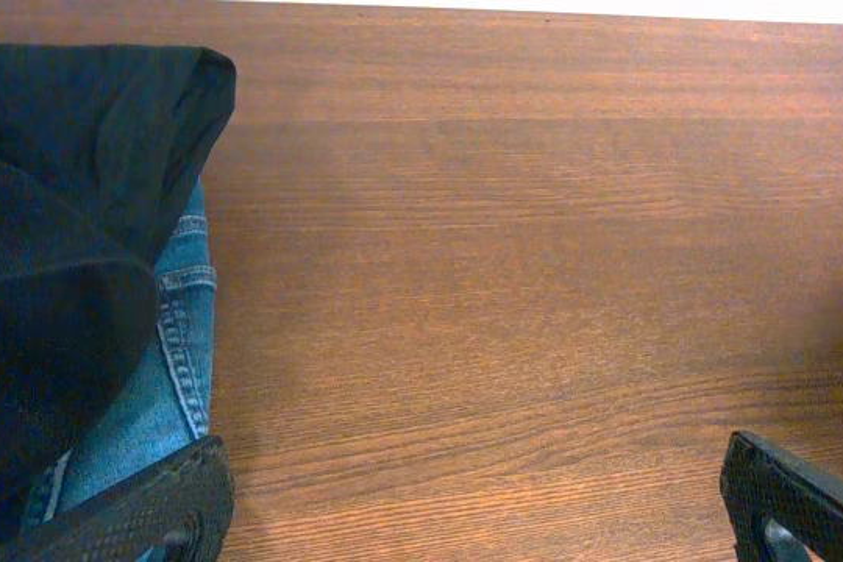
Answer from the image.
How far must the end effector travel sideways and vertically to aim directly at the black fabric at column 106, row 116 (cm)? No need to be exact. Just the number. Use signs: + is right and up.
[-20, +3]

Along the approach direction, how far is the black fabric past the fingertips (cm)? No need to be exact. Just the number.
21

